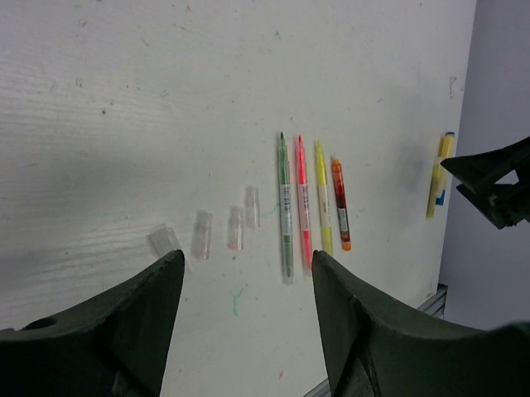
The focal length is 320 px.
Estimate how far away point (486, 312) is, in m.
0.71
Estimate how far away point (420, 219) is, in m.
0.58
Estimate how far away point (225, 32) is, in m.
0.23
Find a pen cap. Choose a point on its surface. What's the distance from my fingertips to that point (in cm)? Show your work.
Where the fingertips would meet: at (252, 254), depth ≈ 14.8 cm
Pen cap: at (251, 194), depth ≈ 26.8 cm
Forward = object depth − fingertip depth = 26.8 − 14.8 = 12.0 cm
Right of the fingertips ≈ -0.7 cm
Down from the fingertips ≈ -3.0 cm
Total distance = √(forward² + right² + down²) = √(12.0² + (-0.7)² + (-3.0)²) = 12.4 cm
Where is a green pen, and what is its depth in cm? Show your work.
Position in the image: (284, 181)
Edges: (282, 133), (289, 283)
Apparent size = √((289 − 282)² + (283 − 133)²) = 150 px
True size ≈ 14.6 cm
Distance from the camera = focal length × true size ÷ apparent size = 320 × 14.6 ÷ 150 = 31.1 cm
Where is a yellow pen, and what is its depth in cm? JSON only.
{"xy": [320, 165], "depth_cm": 32.5}
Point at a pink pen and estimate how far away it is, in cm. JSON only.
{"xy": [301, 152], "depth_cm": 29.8}
